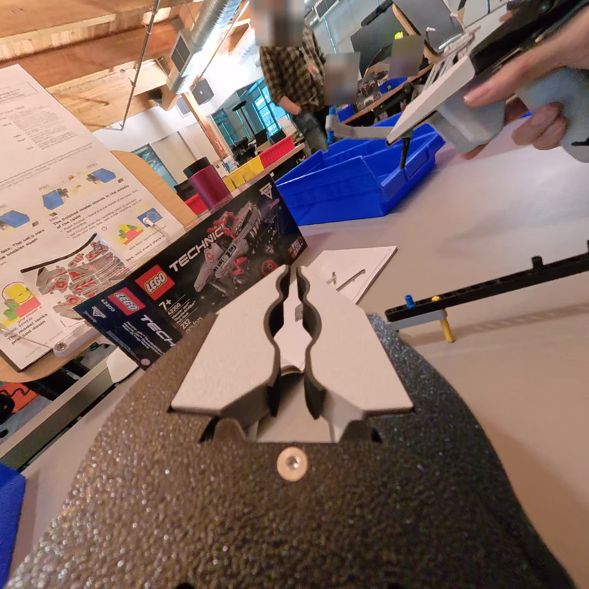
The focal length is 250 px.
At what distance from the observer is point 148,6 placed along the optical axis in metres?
3.411

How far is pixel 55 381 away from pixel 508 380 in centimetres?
94.2

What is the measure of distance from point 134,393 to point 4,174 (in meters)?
0.518

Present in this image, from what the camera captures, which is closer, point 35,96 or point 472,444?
point 472,444

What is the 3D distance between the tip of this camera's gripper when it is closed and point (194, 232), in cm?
21.2

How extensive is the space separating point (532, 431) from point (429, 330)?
8.5 centimetres

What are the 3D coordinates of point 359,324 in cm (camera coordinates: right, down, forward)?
(2.4, 1.1, 9.2)

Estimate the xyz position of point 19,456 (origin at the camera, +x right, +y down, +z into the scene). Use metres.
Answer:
(-0.419, 0.247, 0.376)

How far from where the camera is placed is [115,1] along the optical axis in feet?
10.505

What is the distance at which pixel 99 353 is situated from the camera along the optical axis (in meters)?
2.238

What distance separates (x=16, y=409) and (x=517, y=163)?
3174 millimetres

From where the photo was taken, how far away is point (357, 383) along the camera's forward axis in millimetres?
70

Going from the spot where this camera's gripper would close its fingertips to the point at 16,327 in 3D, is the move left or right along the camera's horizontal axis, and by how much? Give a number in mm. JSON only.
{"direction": "left", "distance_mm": 361}

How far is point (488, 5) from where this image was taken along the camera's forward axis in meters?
4.149

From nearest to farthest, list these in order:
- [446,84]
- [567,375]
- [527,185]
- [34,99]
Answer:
[567,375] → [446,84] → [527,185] → [34,99]

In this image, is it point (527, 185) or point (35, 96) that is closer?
point (527, 185)

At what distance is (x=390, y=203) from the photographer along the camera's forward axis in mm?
396

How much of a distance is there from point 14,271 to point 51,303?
0.228ft

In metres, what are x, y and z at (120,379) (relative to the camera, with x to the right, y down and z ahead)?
(-0.285, 0.139, 0.404)

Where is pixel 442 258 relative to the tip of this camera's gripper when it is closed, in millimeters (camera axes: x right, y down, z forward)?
(154, -23, 105)

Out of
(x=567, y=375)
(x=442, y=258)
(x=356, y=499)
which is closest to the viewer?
(x=356, y=499)

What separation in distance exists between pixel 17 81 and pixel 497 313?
0.750 m

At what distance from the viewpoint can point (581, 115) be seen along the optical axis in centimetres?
17.8

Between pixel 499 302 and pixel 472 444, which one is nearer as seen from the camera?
pixel 472 444

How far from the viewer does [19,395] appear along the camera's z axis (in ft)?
6.802

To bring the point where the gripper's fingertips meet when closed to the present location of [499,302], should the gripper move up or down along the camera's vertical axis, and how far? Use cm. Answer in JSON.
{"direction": "down", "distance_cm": 2.0}

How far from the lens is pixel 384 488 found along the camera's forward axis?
0.047 meters
